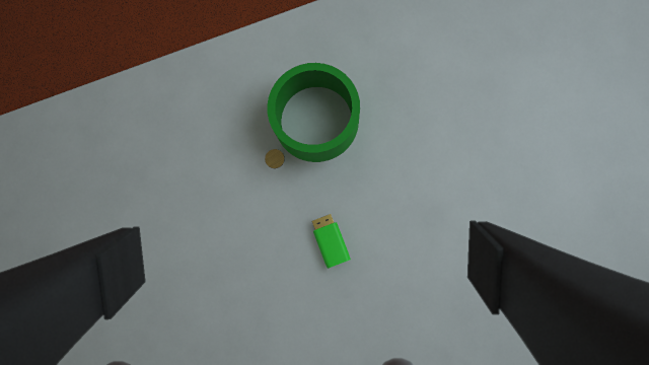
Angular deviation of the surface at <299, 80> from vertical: 0 degrees
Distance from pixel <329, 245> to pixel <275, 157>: 110 mm
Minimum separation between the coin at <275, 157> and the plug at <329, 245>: 68 mm
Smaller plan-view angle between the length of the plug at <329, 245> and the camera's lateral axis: 69 degrees
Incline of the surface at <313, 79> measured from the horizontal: 90 degrees
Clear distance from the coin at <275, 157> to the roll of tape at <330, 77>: 5 mm
